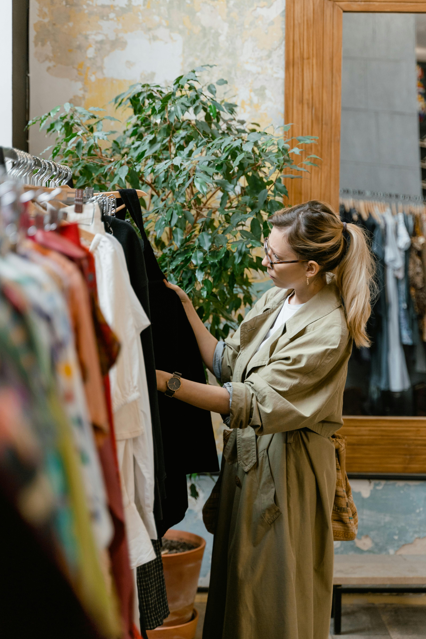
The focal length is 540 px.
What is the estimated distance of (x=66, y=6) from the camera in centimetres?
237

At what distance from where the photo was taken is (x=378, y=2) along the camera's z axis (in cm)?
242

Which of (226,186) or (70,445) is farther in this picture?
(226,186)

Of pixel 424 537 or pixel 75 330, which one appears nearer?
pixel 75 330

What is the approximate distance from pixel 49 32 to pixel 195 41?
65 cm

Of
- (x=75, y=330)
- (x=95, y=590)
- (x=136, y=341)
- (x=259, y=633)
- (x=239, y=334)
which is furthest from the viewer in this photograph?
(x=239, y=334)

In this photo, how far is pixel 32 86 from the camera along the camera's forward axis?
7.83 feet

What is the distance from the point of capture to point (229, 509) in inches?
67.7

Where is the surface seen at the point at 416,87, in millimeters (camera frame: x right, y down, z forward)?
(946, -1079, 2501)

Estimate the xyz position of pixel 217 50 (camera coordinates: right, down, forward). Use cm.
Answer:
(2, -121, 241)

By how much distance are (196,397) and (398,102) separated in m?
1.86

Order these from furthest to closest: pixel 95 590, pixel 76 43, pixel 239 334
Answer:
1. pixel 76 43
2. pixel 239 334
3. pixel 95 590

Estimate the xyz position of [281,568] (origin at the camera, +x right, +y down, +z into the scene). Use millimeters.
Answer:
(199, 722, 1551)

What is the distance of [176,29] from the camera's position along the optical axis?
2397 mm

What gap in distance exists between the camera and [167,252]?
76.5 inches

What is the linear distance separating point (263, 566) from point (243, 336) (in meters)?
0.71

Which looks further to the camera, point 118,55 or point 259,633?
point 118,55

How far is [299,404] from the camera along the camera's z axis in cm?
155

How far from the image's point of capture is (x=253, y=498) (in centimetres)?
161

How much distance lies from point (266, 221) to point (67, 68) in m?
1.20

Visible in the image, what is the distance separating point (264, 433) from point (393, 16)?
205cm

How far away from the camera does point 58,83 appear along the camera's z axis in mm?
2399

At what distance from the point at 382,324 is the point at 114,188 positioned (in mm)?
1399
